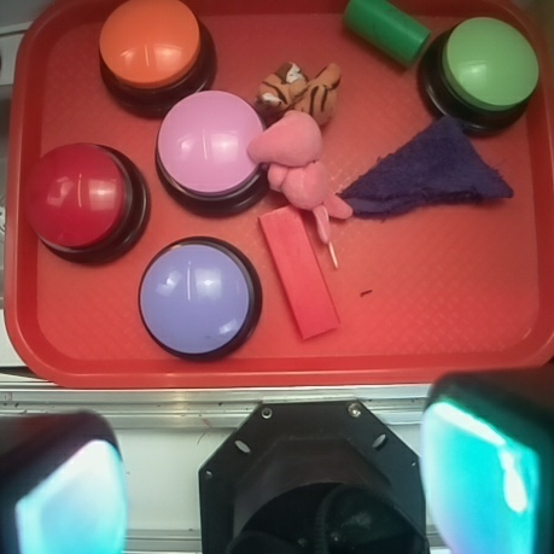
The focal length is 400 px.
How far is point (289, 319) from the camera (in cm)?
28.3
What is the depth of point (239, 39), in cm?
29.5
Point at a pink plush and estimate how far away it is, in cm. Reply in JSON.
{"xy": [298, 168], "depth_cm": 25.2}
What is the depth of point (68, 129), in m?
0.288
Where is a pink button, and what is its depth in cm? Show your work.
Position in the image: (210, 146)
Edge pixels: (208, 202), (211, 91)
Span in the image = √((211 − 208)² + (202 − 91)²) = 111 px
True span ≈ 7.4 cm
Depth = focal length × true span / span in the image = 400 × 7.4 / 111 = 26.7 cm
